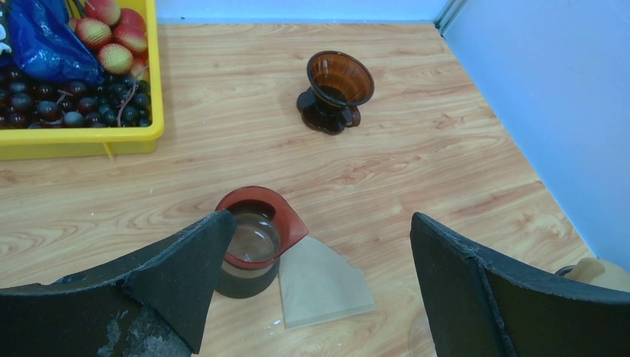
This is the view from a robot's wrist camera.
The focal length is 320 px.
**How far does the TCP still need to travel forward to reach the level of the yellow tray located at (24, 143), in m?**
0.151 metres

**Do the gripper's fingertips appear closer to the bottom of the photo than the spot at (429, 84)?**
yes

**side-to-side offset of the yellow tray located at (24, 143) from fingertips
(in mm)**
299 millimetres to the left

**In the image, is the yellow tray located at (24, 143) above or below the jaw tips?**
above

